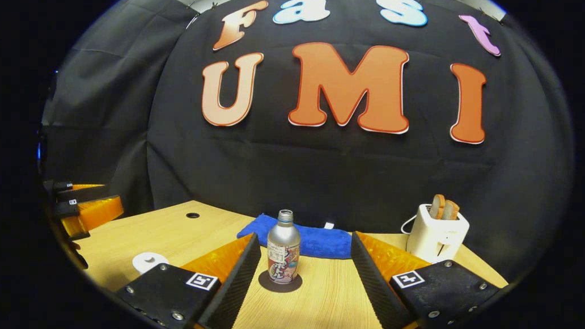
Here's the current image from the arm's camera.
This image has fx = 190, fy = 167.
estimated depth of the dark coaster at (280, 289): 281 millimetres
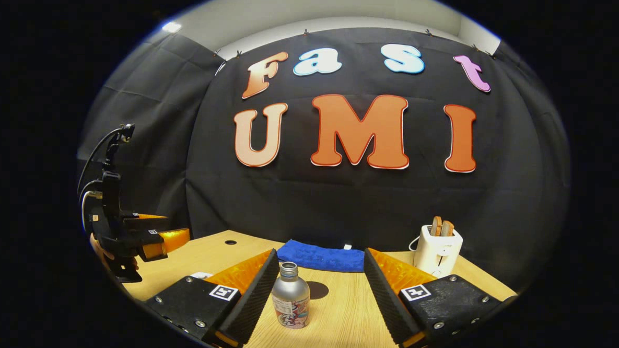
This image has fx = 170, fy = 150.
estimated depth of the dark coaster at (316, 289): 338 millimetres
